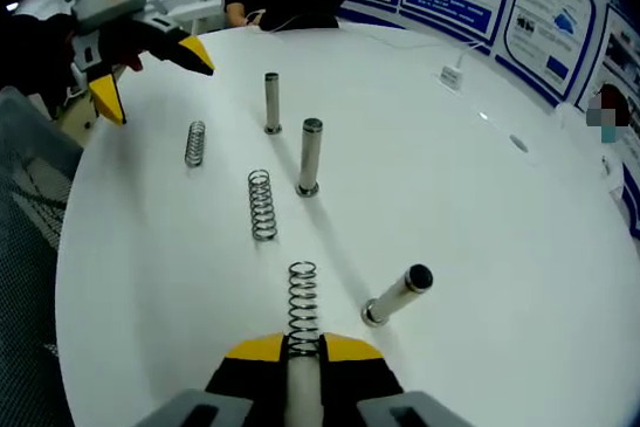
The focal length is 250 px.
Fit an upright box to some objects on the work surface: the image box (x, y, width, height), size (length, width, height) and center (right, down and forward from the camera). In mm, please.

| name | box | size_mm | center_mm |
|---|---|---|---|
| silver metal rod | [362, 264, 71, 64] | [13, 11, 57] | [34, 41, 107] |
| silver metal rod | [296, 118, 27, 79] | [12, 10, 58] | [-7, -32, 155] |

